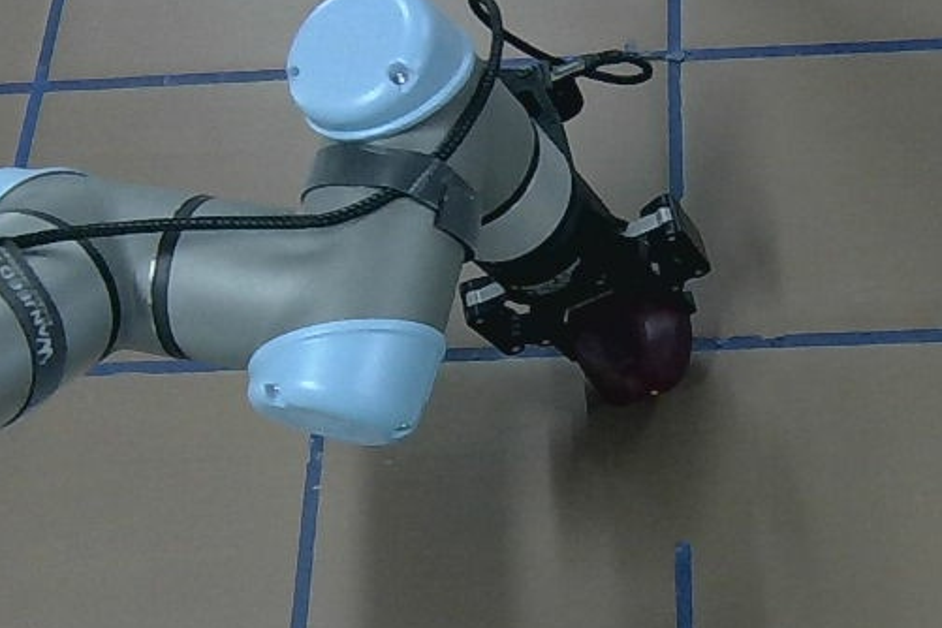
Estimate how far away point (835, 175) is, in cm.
93.4
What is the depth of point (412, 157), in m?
0.564
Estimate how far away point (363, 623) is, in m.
0.818
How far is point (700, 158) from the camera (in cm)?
94.5
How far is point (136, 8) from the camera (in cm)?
103.5
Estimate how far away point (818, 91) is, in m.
0.959
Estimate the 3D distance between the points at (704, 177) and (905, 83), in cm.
16.4
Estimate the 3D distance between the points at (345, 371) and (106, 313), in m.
0.102
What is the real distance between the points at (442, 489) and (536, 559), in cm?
8.0
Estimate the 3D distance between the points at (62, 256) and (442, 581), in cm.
36.6
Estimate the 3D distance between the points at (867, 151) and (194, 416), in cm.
50.1
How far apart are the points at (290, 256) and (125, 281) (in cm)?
7.0
